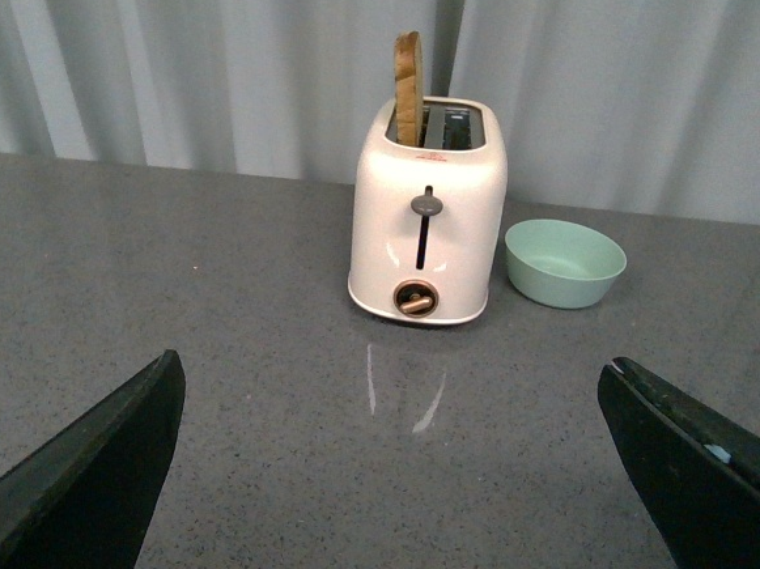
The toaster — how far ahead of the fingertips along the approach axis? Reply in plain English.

Close to 285 mm.

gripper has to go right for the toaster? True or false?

true

